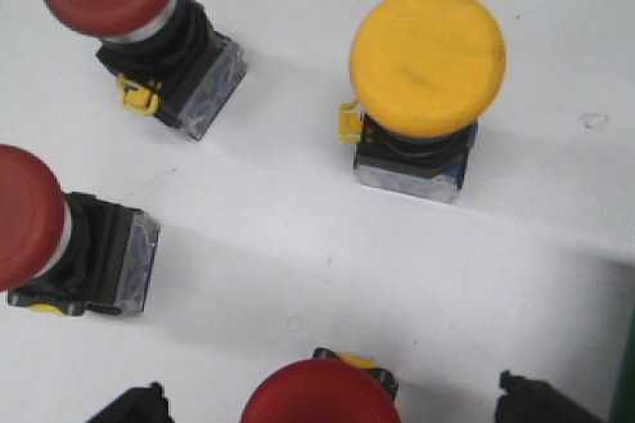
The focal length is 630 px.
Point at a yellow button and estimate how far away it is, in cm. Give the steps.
Position in the image: (427, 58)
Edge pixels: (350, 68), (504, 68)
Size in the image = 504 − 350 = 154 px
Real size ≈ 3.8 cm
Distance = focal length × real size ÷ size in the image = 630 × 3.8 ÷ 154 = 15.5 cm
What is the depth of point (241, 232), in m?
0.231
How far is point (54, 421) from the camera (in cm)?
22.7
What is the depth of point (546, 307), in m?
0.217
